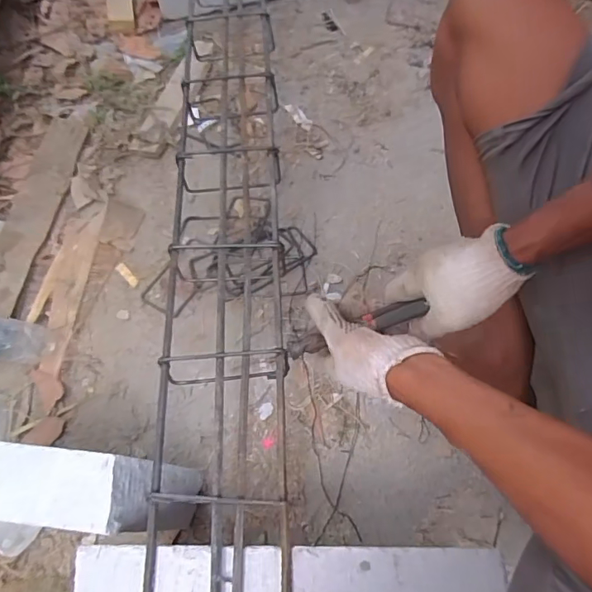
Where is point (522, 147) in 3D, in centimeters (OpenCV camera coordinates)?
(21.6, -14.1, 46.4)

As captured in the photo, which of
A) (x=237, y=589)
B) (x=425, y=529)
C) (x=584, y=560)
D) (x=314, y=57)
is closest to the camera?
(x=584, y=560)

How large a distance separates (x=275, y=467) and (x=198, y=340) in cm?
22.3

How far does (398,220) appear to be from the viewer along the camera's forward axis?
84.0cm

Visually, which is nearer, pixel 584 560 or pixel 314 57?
pixel 584 560

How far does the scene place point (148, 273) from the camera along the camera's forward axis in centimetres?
82.3

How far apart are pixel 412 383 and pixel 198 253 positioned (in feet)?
1.655

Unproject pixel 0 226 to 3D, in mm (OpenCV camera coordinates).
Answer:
(-491, -114, 831)

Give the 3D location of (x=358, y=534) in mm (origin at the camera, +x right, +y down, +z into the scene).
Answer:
(80, 304, 621)

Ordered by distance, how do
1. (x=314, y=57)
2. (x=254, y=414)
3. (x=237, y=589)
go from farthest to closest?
(x=314, y=57)
(x=254, y=414)
(x=237, y=589)

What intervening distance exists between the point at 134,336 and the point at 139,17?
0.740 m

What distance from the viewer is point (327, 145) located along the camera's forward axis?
3.010 ft

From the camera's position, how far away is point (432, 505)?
63.5 centimetres

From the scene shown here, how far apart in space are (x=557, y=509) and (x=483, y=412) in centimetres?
8.5

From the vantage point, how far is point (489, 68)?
503mm

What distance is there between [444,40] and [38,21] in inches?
35.77

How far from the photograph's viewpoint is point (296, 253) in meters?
0.818

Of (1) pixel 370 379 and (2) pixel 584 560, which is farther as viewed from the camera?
(1) pixel 370 379

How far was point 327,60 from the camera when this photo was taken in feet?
3.433

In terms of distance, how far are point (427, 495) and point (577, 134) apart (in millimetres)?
463

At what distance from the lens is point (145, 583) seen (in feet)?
1.443

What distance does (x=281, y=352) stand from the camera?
53.7 centimetres

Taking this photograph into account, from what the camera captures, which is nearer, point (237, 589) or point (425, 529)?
point (237, 589)
